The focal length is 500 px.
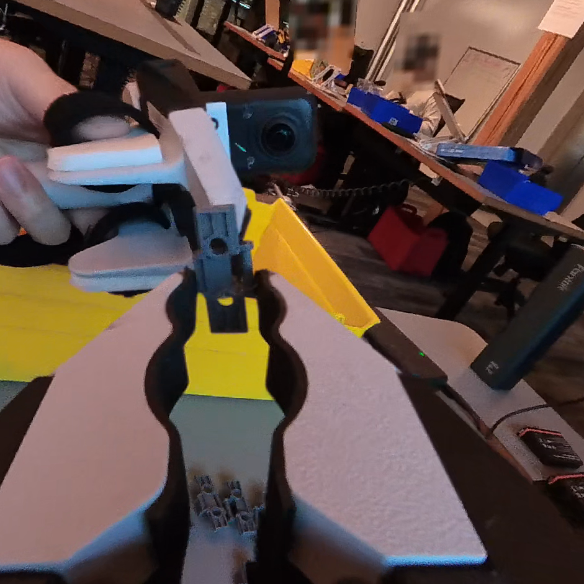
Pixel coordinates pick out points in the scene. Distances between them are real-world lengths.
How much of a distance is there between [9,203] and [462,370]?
1.829 feet

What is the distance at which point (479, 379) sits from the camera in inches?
24.77

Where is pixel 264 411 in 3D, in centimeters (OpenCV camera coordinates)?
(-2.5, 9.8, 39.7)

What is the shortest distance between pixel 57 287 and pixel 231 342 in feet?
0.408

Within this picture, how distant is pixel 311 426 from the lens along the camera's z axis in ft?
0.274

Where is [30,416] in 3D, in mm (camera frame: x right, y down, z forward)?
(-45, 22, 80)

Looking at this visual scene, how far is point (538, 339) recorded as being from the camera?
1.942 feet

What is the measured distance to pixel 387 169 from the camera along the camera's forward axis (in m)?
3.059

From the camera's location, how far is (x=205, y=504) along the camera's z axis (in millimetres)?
289

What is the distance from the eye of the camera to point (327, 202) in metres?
3.720

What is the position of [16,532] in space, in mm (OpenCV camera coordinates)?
(-37, 32, 61)

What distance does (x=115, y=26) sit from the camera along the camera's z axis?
1260 millimetres

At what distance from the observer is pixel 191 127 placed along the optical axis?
169 mm

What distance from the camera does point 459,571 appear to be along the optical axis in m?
0.064
